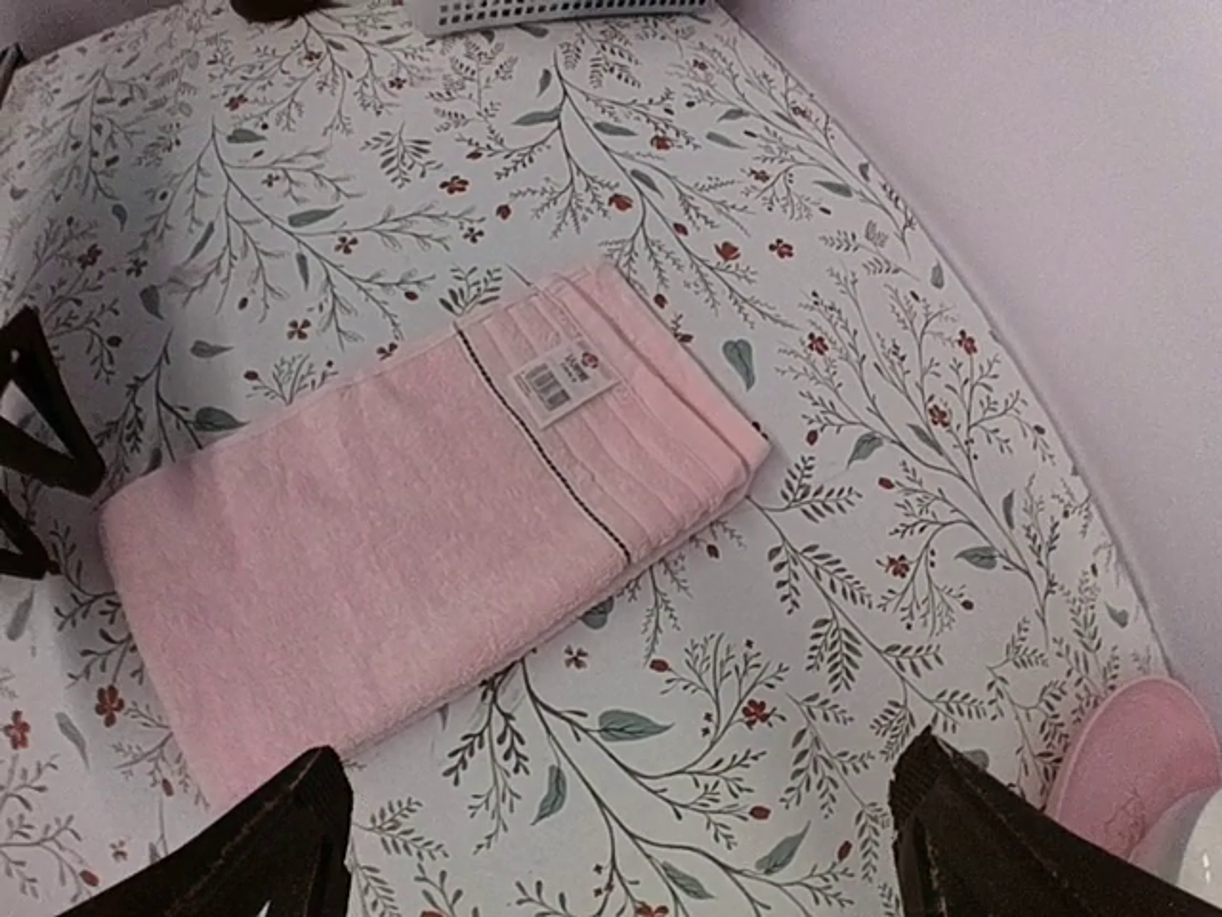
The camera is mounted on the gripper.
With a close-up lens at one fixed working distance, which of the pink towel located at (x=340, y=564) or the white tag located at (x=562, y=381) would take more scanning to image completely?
the pink towel
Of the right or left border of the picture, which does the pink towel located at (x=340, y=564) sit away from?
right
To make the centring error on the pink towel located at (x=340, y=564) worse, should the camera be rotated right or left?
right
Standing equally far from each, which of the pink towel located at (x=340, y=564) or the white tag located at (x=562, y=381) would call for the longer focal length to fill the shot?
the white tag
